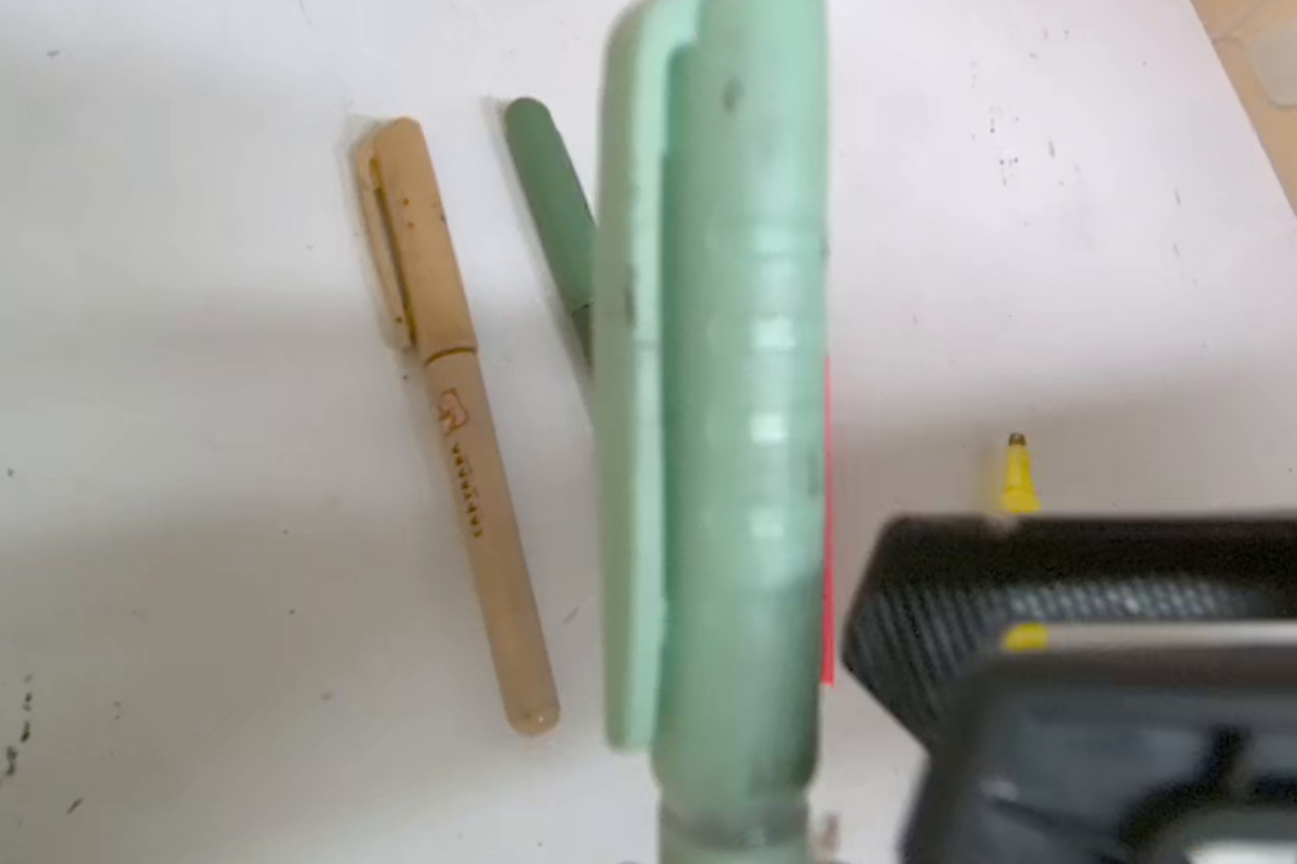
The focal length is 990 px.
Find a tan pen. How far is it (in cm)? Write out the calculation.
Pixel: (461, 432)
Endpoints: (380, 123), (530, 735)
Apparent size = √((530 − 380)² + (735 − 123)²) = 630 px
Physical size ≈ 13.5 cm
Depth = focal length × physical size / apparent size = 990 × 13.5 / 630 = 21.2 cm
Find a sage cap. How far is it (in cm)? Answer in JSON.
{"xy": [723, 340], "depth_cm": 7.9}
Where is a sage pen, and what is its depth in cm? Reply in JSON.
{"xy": [730, 848], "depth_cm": 8.3}
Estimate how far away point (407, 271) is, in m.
0.225
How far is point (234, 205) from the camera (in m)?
0.214
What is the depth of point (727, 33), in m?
0.075
